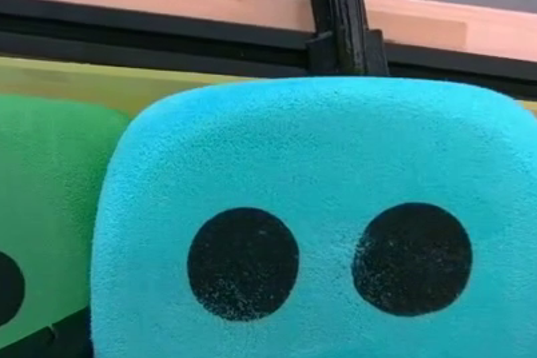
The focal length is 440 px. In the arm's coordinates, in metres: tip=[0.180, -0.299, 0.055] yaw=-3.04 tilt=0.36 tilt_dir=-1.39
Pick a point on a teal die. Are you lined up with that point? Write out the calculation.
Teal die: pixel (333, 267)
Where the gripper would land: (339, 294)
Error right in the picture ≈ -0.004 m
Error up in the picture ≈ 0.011 m
Picture right, in the arm's axes = (cos(yaw), sin(yaw)) = (cos(-3.04), sin(-3.04)) = (-0.995, -0.101)
Picture up, in the arm's axes = (-sin(yaw), cos(yaw)) = (0.101, -0.995)
Move = error right × picture right + error up × picture up = -0.004 × (-0.995, -0.101) + 0.011 × (0.101, -0.995) = (0.005, -0.011) m
Goal = tip + move = (0.180, -0.299) + (0.005, -0.011) = (0.185, -0.310) m
Length of the move = √(0.005² + (-0.011)²) = 0.012 m
Lined up (within 0.02 m)? 0.012 < 0.02, so yes
